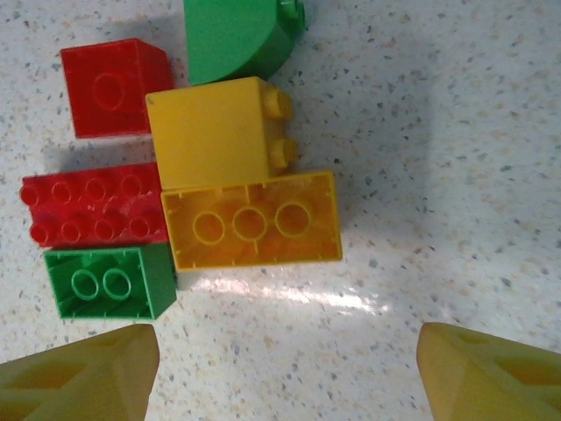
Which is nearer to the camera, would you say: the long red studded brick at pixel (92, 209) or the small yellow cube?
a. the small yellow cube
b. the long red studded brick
a.
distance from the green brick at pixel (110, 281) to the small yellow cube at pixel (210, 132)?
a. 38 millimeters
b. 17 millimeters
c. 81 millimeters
c.
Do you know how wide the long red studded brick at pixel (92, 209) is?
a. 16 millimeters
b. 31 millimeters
b.
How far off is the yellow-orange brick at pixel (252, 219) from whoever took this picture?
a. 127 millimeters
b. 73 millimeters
a.
